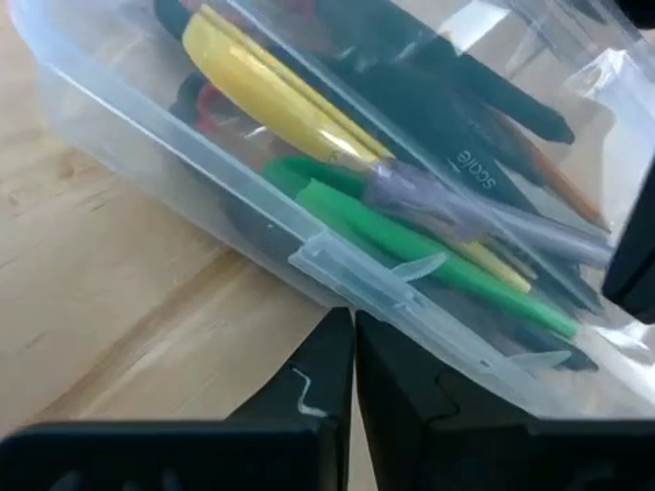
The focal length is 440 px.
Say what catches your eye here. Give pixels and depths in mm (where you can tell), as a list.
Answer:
- pale lilac pen (487, 221)
- green pen (419, 253)
- supply box (133, 130): 132 mm
- yellow pen (262, 89): 139 mm

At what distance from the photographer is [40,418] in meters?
0.097

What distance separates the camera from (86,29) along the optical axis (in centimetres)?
13.1

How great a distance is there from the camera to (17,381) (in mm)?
96

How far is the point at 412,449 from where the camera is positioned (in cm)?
6.4

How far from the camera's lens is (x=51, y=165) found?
115mm

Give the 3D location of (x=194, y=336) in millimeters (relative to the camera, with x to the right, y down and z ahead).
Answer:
(-39, 27, 127)

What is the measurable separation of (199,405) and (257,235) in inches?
2.20

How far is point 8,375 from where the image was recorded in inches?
3.77

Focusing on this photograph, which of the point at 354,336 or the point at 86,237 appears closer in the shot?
the point at 354,336

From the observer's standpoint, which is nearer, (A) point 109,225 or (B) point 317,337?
(B) point 317,337

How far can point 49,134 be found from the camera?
0.117m

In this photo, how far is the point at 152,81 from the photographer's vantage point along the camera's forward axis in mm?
141

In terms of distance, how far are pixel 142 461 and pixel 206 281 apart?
10.2 centimetres

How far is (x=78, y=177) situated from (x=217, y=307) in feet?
0.176

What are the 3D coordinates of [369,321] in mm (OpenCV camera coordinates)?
(9, 17, 96)

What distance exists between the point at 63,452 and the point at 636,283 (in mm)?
119
